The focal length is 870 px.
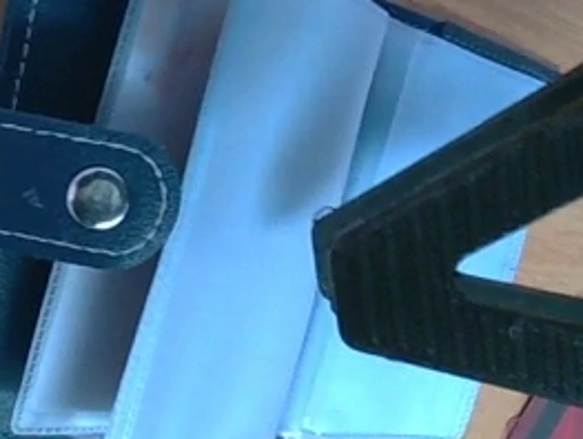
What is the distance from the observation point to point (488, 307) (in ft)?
0.371

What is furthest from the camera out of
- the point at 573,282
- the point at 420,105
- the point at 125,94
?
the point at 573,282

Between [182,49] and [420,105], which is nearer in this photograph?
[182,49]

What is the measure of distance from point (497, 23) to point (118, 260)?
0.132 metres

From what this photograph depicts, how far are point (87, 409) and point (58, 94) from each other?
5.8cm

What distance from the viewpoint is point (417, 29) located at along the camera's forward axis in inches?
8.14

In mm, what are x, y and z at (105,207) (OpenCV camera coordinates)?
(-29, -2, 133)

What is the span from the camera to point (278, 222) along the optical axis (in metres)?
0.168

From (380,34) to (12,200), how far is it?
0.087 m

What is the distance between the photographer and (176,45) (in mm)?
149

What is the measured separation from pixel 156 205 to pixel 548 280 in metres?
0.168

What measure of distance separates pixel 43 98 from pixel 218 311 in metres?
0.049

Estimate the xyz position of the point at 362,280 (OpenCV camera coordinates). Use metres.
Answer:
(0.009, 0.008, 0.115)

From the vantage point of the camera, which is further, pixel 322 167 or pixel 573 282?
pixel 573 282

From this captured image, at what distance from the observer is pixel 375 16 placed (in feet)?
0.590

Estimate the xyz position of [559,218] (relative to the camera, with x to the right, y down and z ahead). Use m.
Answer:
(0.076, 0.000, 0.266)

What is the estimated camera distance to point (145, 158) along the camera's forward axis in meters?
0.133

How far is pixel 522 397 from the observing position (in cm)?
27.8

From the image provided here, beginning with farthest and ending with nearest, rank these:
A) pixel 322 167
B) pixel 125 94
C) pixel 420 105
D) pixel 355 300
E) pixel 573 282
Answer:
pixel 573 282 → pixel 420 105 → pixel 322 167 → pixel 125 94 → pixel 355 300

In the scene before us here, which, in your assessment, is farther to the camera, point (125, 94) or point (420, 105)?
point (420, 105)

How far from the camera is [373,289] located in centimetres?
11.5

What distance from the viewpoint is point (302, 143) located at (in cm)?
16.9
